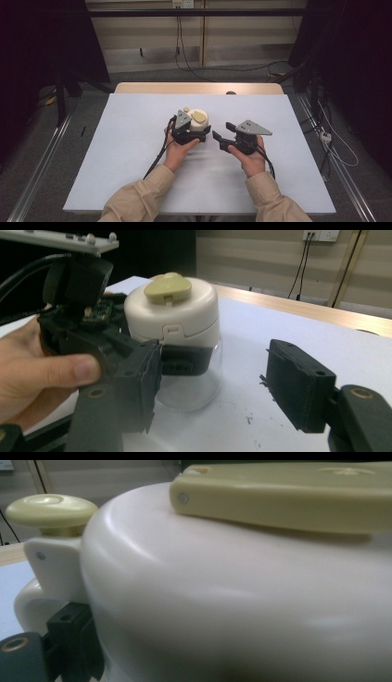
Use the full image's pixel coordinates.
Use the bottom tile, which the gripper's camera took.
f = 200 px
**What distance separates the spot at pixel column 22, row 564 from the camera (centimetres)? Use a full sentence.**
Relative to the camera, the spot at pixel column 22, row 564 sits at a depth of 21.4 centimetres.

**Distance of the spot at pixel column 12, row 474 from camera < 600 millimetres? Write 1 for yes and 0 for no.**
0

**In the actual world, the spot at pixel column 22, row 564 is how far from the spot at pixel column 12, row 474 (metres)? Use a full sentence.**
A straight line from the spot at pixel column 22, row 564 to the spot at pixel column 12, row 474 would be 1.095 metres long.

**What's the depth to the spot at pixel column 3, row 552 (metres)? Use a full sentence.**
In this image, the depth of the spot at pixel column 3, row 552 is roughly 0.269 metres.

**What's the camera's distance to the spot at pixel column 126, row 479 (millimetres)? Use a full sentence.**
The spot at pixel column 126, row 479 sits 1274 millimetres from the camera.

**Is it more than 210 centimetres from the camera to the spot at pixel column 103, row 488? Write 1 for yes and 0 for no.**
0

